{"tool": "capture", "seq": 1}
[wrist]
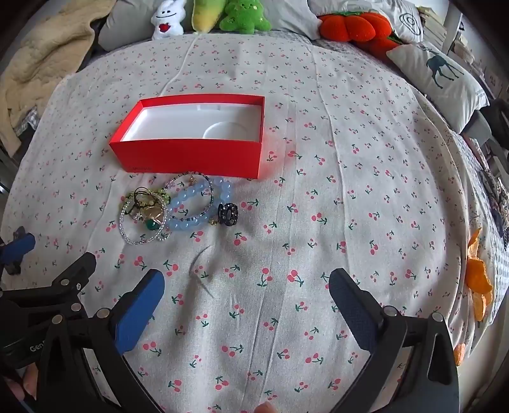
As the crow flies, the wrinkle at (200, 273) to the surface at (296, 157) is 0.18 m.
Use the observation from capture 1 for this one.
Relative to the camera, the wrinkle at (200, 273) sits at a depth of 0.17 m.
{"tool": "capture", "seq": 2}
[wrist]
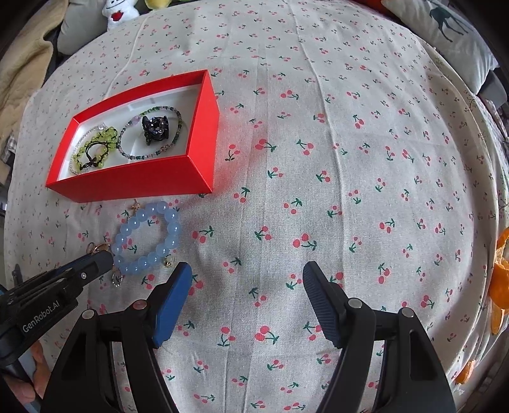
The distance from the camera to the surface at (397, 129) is 0.16 m.
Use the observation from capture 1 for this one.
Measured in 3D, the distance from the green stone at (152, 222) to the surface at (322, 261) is 0.18 m.
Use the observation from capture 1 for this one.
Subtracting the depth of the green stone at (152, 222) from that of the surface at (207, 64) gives 0.14 m.
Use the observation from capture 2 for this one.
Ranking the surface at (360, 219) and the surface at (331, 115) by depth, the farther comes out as the surface at (331, 115).
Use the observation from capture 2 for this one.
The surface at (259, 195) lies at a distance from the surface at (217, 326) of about 0.10 m.
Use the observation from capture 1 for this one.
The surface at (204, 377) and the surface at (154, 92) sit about 0.44 m from each other.
